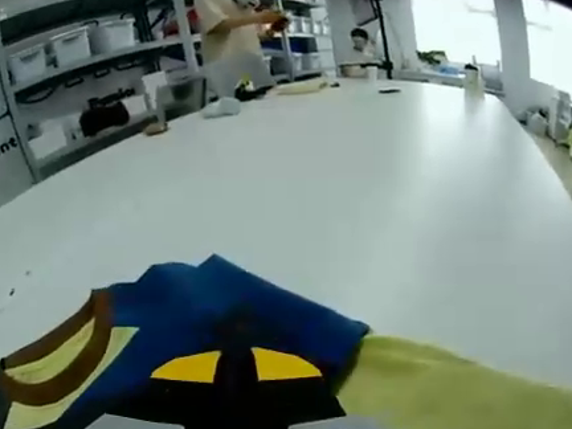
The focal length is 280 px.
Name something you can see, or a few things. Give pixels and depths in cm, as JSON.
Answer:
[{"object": "white table", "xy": [339, 174], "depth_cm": 37.6}, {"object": "person", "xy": [238, 21], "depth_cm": 115.8}, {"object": "brown collar", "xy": [61, 352], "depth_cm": 14.4}]

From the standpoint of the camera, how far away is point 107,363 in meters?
0.143

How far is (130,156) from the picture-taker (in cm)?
61.0

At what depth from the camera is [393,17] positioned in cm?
417.4

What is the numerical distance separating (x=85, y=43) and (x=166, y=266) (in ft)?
6.551

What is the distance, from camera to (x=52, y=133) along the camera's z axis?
128.7 cm

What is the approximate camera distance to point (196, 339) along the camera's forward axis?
159 millimetres

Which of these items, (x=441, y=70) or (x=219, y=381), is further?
(x=441, y=70)

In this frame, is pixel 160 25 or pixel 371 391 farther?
pixel 160 25

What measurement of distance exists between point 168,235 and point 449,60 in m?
4.057

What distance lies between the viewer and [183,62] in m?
2.554

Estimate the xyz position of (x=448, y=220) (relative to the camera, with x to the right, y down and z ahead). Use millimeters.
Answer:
(172, 4, 261)

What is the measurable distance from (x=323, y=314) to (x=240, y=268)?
0.277 ft

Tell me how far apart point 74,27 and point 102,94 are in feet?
2.478

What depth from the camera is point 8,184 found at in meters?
1.402

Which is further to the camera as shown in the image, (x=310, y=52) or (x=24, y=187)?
(x=310, y=52)

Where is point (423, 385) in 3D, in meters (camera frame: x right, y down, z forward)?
(0.083, 0.095, 0.125)

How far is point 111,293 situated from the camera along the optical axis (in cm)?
19.5
